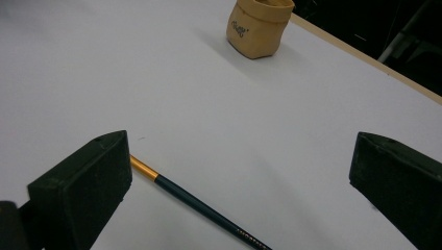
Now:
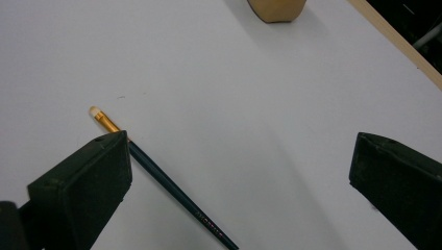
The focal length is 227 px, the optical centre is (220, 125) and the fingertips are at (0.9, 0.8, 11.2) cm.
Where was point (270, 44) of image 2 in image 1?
[260, 75]
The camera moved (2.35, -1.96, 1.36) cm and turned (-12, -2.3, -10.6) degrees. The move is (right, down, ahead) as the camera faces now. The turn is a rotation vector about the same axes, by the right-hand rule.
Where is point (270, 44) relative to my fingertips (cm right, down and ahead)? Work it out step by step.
Same point in image 1: (260, 75)
Lens distortion: small
Corrected for the turn = (260, 75) rotated by (12, 2.3, 10.6) degrees = (286, 32)
Parallax in x = 286 - 270 = 16 px
Pixels from centre = 286 - 220 = 66 px
Depth = (focal length * move right - pixels from centre * move ahead) / parallax = (227 * 2.35 - 66 * 1.36) / 16 = (533.45 - 89.76) / 16 = 443.69 / 16 = 27.7 cm
Right of the camera ≈ 6.2 cm
Down from the camera ≈ -10.0 cm
Offset = (right, down, depth) - fingertips = (6.2, -10.0, 27.7) - (0.9, 0.8, 11.2) = (5.3, -10.8, 16.5) cm
Is that point where the fingertips would close? no
